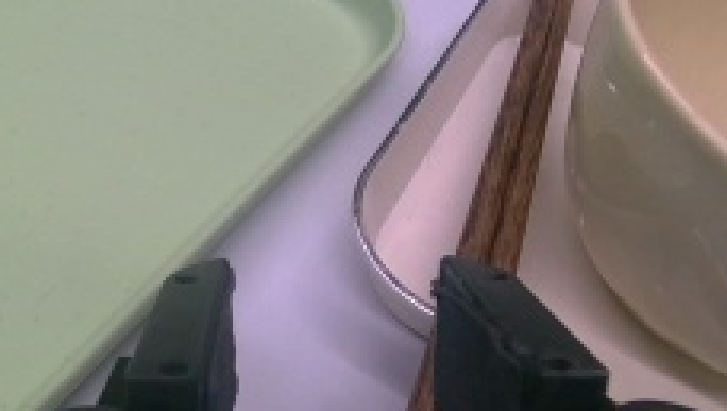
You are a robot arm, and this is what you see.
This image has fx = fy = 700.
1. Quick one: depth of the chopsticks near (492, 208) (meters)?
0.179
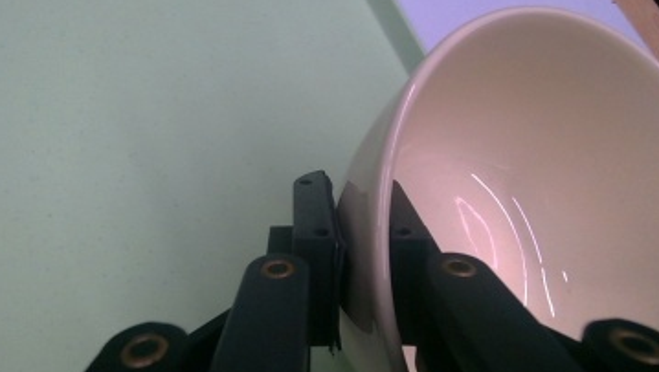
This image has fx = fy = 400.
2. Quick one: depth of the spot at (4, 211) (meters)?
0.132
